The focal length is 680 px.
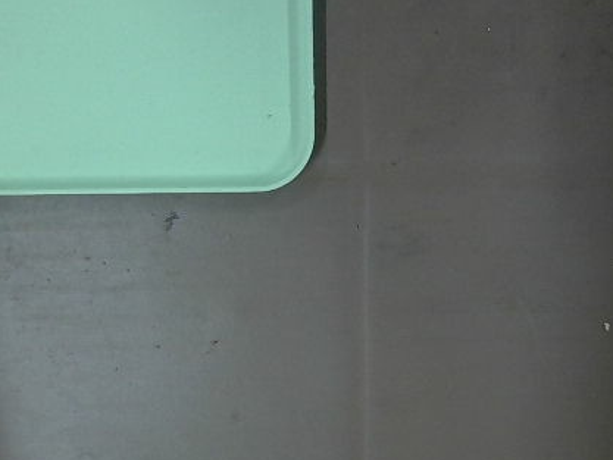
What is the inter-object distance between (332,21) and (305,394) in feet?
0.765

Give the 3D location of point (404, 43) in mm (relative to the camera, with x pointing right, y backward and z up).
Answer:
(59, -410, 110)

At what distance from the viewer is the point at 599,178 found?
1.375 ft

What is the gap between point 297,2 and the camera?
40.6cm

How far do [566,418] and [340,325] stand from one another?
6.46 inches

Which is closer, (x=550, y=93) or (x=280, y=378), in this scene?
(x=550, y=93)

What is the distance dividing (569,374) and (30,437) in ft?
1.172

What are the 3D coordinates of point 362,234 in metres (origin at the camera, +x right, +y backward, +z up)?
(0.035, -0.427, -0.003)

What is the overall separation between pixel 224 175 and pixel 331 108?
0.077m

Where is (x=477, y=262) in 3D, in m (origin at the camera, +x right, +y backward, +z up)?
(0.108, -0.428, -0.020)

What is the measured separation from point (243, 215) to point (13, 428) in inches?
8.20

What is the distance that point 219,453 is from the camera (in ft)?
1.470

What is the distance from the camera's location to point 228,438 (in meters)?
0.447

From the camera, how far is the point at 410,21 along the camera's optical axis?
40.9cm

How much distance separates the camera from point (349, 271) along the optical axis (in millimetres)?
430

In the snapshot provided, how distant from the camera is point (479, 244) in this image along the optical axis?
1.398 feet

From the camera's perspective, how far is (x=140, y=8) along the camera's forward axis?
0.409m

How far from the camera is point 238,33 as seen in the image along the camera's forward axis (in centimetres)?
41.0

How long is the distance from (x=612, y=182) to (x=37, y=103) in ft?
1.156

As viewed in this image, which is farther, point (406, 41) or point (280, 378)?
point (280, 378)
